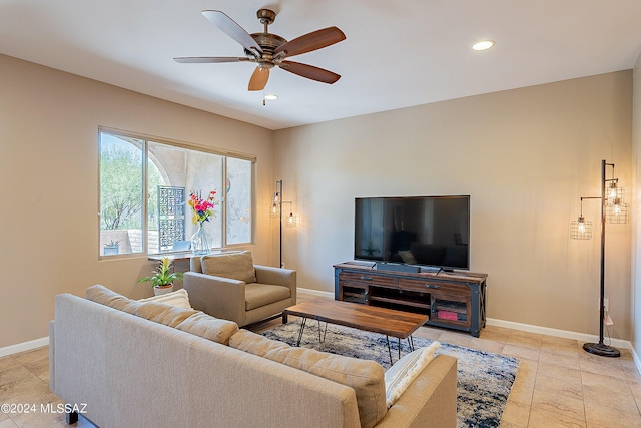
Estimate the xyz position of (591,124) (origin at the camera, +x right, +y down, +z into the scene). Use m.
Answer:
(2.83, -0.93, 3.58)

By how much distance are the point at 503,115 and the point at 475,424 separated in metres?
3.33

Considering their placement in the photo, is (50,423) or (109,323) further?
(50,423)

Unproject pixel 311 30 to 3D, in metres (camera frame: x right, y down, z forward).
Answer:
(-0.07, -1.47, 2.74)

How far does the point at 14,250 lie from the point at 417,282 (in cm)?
413

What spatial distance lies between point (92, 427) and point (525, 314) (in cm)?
416

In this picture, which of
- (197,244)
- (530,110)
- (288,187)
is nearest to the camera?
(530,110)

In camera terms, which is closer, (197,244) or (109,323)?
(109,323)

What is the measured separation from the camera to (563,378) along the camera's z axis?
110 inches

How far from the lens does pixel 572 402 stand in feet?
8.01

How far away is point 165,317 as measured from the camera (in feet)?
5.55

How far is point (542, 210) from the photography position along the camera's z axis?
12.5 feet

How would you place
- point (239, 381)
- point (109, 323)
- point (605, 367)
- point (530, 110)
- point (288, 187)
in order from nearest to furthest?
point (239, 381)
point (109, 323)
point (605, 367)
point (530, 110)
point (288, 187)

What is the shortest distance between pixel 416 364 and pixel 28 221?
3.77 metres

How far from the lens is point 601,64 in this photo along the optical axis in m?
3.31

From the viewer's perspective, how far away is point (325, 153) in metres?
5.50

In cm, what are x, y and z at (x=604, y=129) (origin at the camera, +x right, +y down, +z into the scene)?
(292, -87, 353)

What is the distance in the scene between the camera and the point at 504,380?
2.72 meters

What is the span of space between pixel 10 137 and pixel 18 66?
69cm

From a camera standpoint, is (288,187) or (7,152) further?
(288,187)

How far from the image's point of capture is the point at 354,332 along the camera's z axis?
12.3 feet

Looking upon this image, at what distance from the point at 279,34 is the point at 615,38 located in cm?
276

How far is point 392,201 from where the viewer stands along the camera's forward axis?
4477mm
